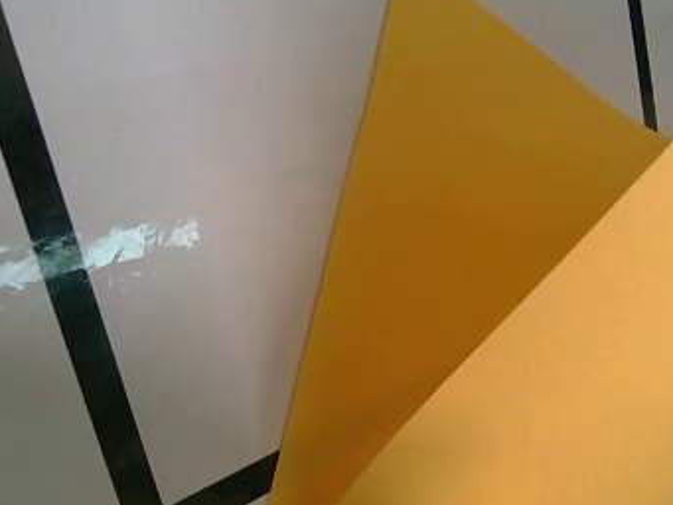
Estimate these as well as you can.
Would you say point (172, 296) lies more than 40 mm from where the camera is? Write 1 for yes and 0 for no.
1
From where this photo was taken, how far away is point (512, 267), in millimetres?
109 mm
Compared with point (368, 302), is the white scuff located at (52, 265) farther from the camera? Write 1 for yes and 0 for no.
0
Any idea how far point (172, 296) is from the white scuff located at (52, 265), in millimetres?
12 mm
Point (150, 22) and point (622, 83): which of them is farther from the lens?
point (622, 83)
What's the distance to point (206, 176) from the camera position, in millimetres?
81 mm
